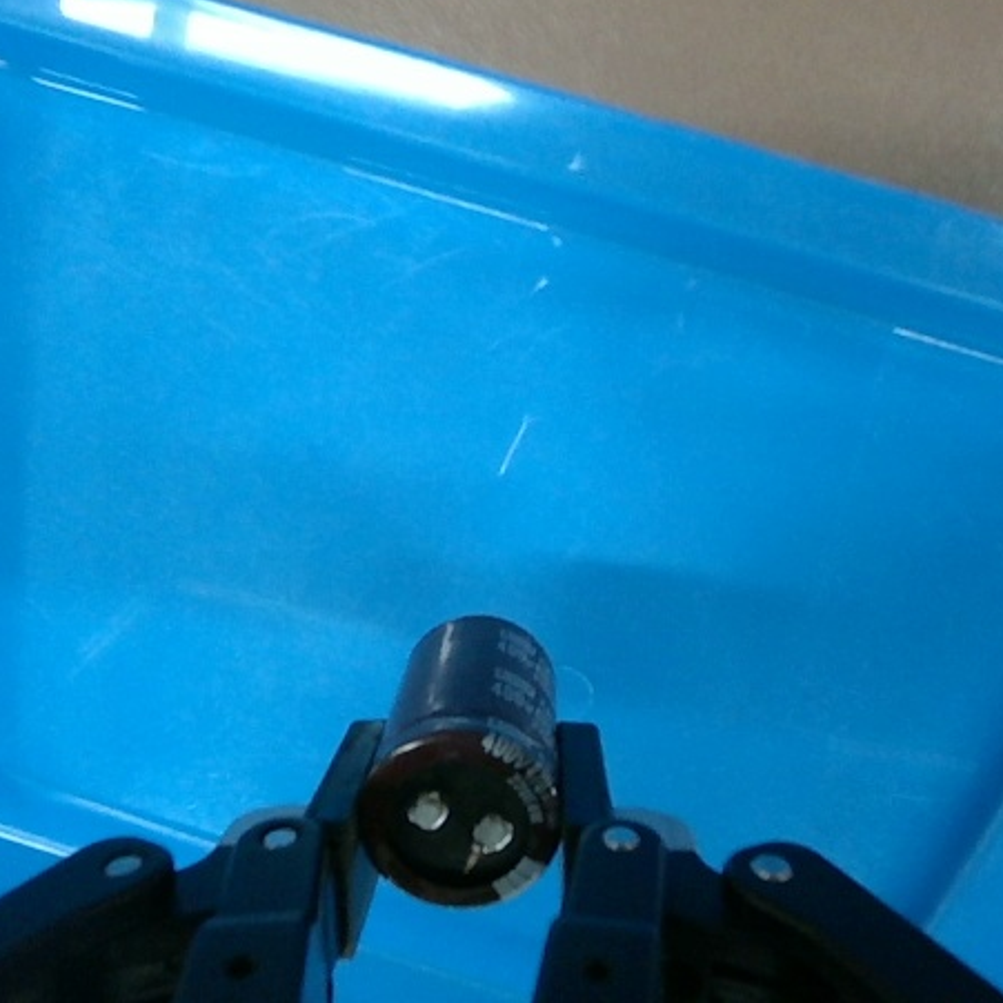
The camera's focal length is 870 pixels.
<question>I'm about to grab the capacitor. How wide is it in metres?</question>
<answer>0.028 metres</answer>
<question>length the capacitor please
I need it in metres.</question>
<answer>0.050 metres</answer>
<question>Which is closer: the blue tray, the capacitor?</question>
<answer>The capacitor</answer>
